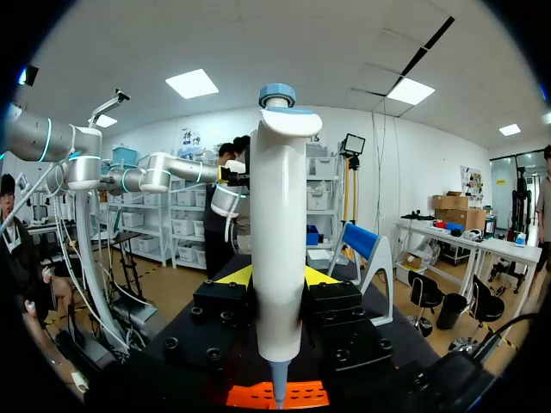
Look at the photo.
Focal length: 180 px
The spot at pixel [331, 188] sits 2.50 m from the camera.
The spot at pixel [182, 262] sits 2.34 m from the camera.
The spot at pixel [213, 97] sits 2.35 m from the camera.
